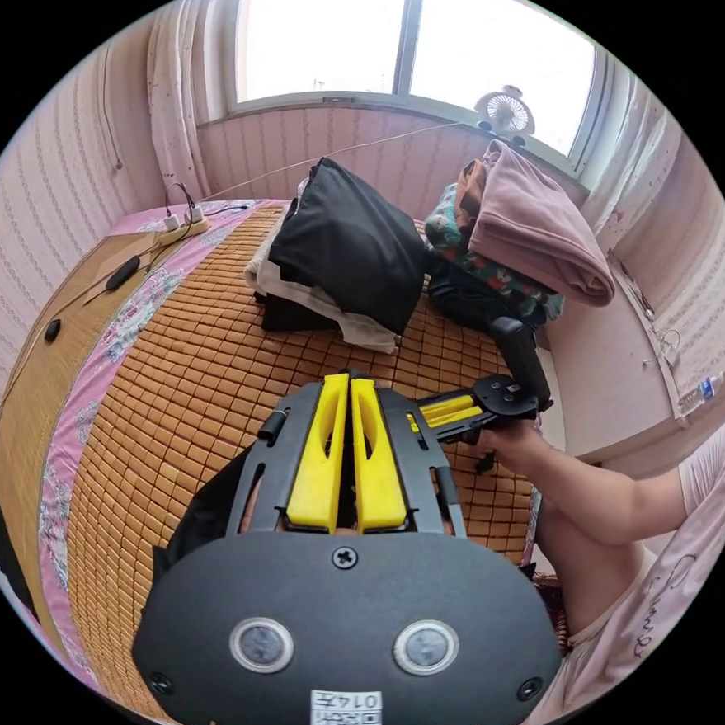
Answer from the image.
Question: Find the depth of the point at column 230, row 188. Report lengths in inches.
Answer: 41.7 inches

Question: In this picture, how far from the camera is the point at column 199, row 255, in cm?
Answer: 52.3 centimeters

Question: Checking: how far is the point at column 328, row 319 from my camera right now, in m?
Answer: 0.400 meters

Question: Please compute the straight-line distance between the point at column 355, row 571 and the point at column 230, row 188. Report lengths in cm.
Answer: 172.3 centimeters

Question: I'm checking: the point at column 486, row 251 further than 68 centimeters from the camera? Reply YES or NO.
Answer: NO

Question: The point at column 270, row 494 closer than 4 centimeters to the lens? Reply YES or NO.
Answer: NO

